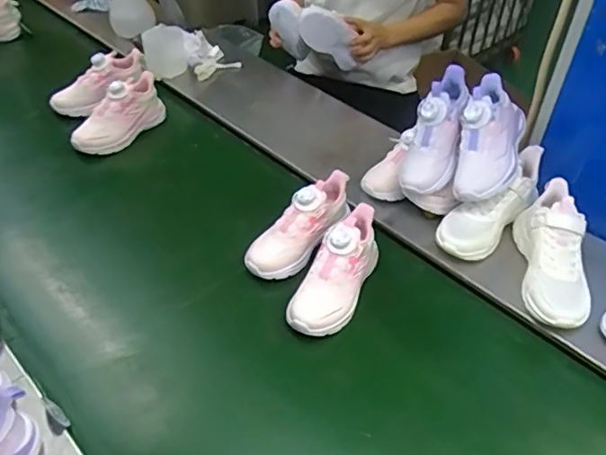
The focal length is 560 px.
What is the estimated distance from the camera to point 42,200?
44.06 inches

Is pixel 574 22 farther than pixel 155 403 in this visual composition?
Yes

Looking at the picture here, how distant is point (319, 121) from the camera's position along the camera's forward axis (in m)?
1.501

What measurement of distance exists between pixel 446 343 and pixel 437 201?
0.807 ft

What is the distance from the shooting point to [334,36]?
48.70 inches

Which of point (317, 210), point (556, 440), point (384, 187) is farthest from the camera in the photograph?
point (384, 187)

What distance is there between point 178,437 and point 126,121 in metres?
0.708

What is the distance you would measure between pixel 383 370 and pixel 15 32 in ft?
4.841

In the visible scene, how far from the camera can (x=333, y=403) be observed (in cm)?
75.8

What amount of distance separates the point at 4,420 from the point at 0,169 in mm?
681

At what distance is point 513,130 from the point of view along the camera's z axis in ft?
2.958

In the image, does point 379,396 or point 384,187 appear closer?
point 379,396

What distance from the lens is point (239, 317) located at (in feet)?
2.758

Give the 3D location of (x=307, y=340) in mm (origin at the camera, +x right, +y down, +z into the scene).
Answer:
(7, 166, 824)

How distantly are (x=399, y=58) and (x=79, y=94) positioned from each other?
811mm

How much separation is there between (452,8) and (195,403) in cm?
119.6

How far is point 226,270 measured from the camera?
0.895 m

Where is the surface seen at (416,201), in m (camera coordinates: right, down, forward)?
(0.192, -0.043, 0.946)

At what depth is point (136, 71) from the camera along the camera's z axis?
1316mm

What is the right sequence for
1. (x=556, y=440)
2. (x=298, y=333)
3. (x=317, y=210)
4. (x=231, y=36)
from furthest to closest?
1. (x=231, y=36)
2. (x=317, y=210)
3. (x=298, y=333)
4. (x=556, y=440)

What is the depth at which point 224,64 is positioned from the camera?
1397 millimetres

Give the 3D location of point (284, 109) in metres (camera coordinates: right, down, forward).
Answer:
(-0.046, -0.292, 1.388)

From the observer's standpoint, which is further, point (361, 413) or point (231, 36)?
point (231, 36)
